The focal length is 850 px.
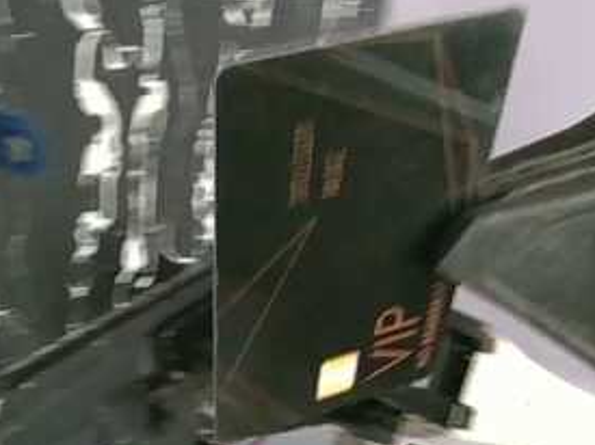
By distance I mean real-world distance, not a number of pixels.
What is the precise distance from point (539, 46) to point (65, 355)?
1.552ft

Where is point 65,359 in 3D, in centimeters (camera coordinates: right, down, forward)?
(-10.8, 6.4, 38.5)

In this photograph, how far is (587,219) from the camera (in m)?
0.168

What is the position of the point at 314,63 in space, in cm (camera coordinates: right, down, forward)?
(0.2, -2.2, 12.8)

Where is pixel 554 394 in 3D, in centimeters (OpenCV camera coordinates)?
(14.4, 9.7, 48.5)

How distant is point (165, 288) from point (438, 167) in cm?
32.3

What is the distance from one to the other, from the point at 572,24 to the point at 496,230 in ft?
1.887

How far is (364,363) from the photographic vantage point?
173 mm

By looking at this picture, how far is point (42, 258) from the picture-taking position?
13.99 inches

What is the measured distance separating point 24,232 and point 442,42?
9.72 inches

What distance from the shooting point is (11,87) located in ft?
1.055

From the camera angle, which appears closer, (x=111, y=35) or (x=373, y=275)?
(x=373, y=275)

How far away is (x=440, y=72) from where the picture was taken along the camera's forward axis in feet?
0.457

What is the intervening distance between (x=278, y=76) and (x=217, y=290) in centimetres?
3.9

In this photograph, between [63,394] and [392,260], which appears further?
[63,394]

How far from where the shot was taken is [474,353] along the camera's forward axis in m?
0.478

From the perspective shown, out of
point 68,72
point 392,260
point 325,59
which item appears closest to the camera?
point 325,59

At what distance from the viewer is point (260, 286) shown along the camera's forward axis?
0.148 meters

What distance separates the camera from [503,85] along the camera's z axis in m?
0.147

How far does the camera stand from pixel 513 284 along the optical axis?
170 mm

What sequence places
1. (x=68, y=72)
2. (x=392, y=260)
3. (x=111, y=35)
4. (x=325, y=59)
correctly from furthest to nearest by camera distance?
(x=111, y=35) > (x=68, y=72) > (x=392, y=260) > (x=325, y=59)

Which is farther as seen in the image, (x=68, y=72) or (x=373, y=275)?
(x=68, y=72)

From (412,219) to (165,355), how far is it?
329 mm
